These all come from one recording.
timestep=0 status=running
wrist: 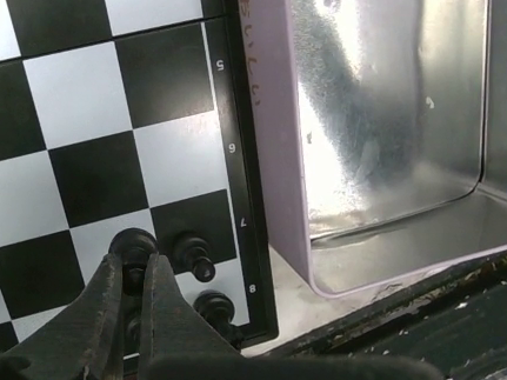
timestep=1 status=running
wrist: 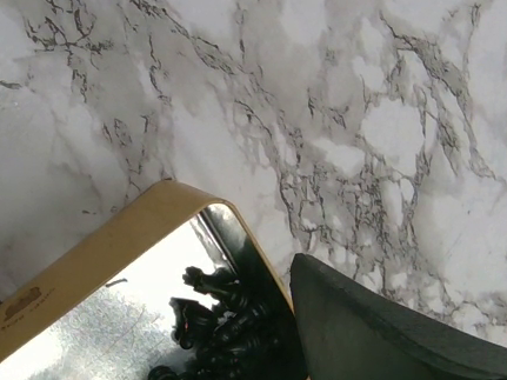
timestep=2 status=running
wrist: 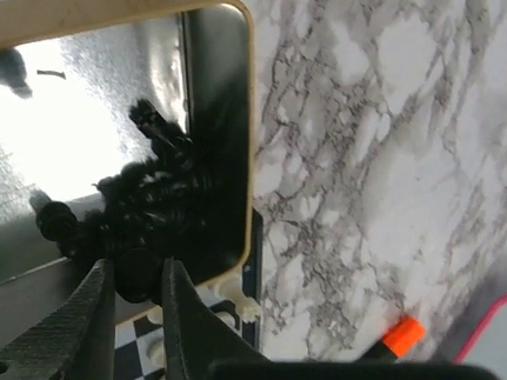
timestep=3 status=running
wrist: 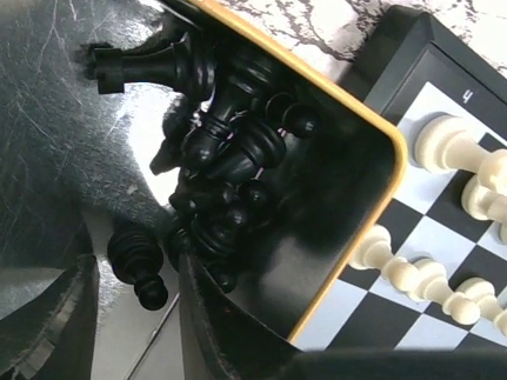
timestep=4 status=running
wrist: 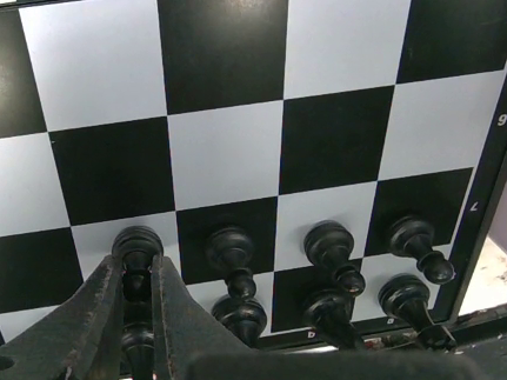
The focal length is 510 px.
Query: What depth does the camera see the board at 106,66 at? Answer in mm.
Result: 121 mm
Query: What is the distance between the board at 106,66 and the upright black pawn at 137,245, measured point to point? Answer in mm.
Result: 54 mm
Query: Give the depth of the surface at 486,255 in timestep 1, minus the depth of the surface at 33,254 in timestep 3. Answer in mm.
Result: 269 mm
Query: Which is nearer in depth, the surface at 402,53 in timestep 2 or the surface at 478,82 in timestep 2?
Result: the surface at 402,53 in timestep 2
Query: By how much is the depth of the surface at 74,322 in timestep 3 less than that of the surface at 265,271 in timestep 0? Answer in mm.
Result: 129 mm
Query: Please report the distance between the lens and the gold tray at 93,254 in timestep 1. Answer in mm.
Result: 212 mm
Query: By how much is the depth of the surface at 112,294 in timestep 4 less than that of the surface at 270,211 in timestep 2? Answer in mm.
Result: 182 mm
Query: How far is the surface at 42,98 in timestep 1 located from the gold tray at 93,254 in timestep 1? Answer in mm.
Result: 72 mm
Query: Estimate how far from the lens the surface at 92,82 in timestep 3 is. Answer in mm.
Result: 125 mm
